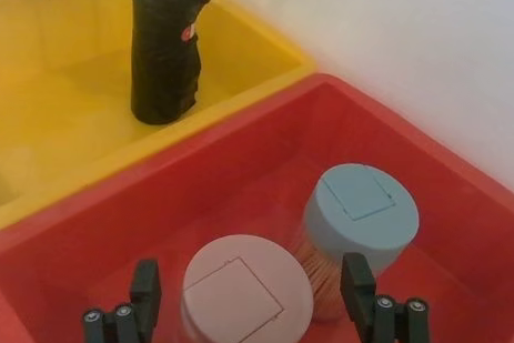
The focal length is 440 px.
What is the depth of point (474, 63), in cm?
26.5
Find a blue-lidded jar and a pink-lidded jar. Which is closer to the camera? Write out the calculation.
Blue-lidded jar: pixel (362, 214), depth ≈ 19.7 cm
Pink-lidded jar: pixel (237, 305), depth ≈ 15.6 cm
Compare the depths: 15.6 < 19.7
Answer: pink-lidded jar
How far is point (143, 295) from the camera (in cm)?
15.1
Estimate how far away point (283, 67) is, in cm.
32.1
